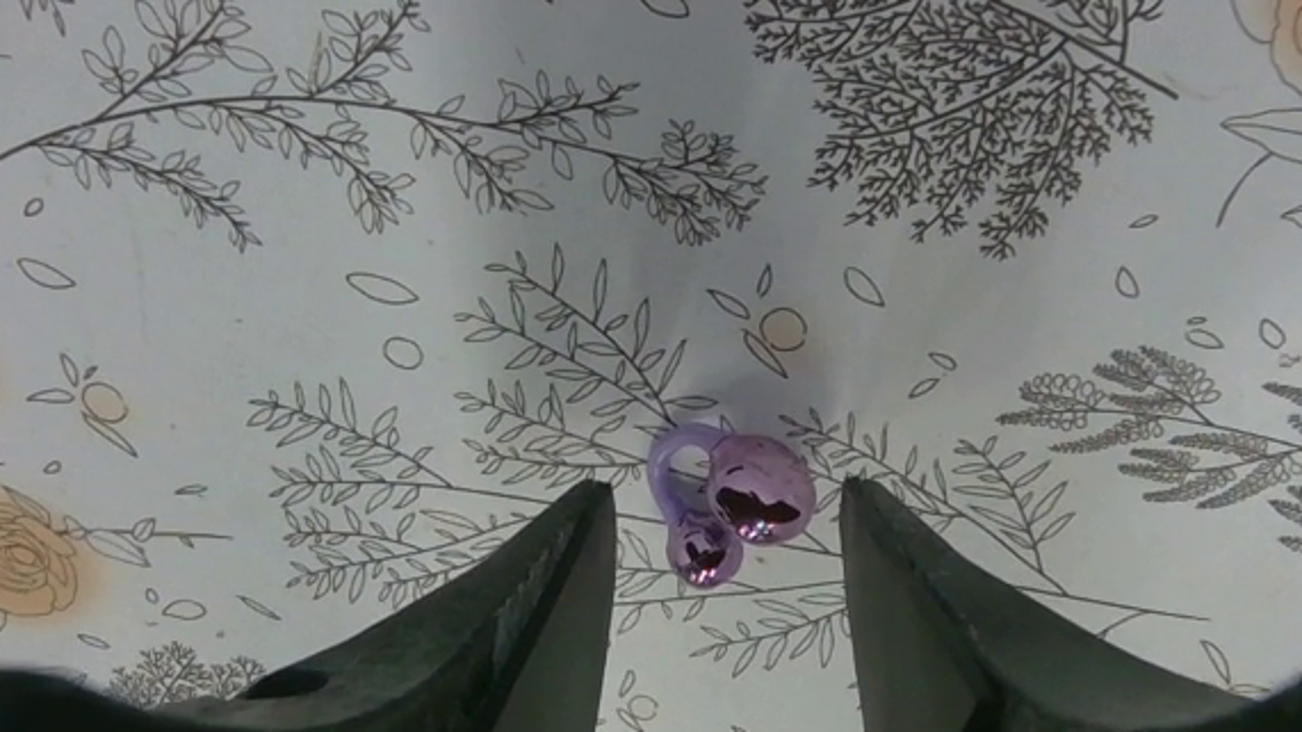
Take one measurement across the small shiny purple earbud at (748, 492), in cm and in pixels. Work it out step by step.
Real size ≈ 2.6 cm
Edge pixels: (664, 514), (810, 477)
Size in the image = √((810 - 664)² + (514 - 477)²) = 151 px
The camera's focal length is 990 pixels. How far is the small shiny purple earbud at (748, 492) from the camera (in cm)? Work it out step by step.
Depth = focal length · real size / size in the image = 990 · 2.6 / 151 = 17.0 cm
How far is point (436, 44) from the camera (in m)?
0.141
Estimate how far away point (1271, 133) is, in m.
0.140
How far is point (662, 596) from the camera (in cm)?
18.0
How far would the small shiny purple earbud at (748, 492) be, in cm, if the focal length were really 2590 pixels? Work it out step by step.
Depth = focal length · real size / size in the image = 2590 · 2.6 / 151 = 44.6 cm
